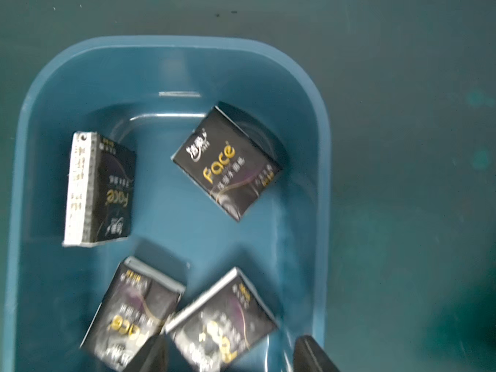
(1) If you number the objects in this photo along a horizontal line so that the black Face packet located at (142,298) gets a smaller number than the black tissue packet located at (220,158), do you start counting from the left or right?
A: left
B: right
Solution: A
(2) If the black Face packet located at (142,298) tows the black tissue packet located at (220,158) behind it, which way is the pair heading in the image, right or left?
A: left
B: right
Solution: A
